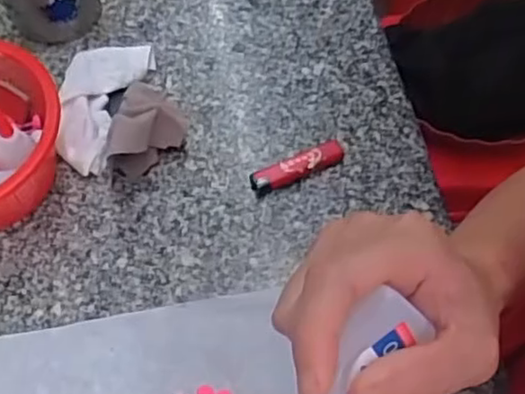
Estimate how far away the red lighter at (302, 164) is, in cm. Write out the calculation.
Edge pixels: (251, 188), (343, 148)
Physical span ≈ 7.9 cm
Span in pixels = √((343 - 251)² + (188 - 148)²) = 100 px
Focal length ≈ 650 px
Depth = focal length · physical span / span in pixels = 650 · 7.9 / 100 = 51.4 cm
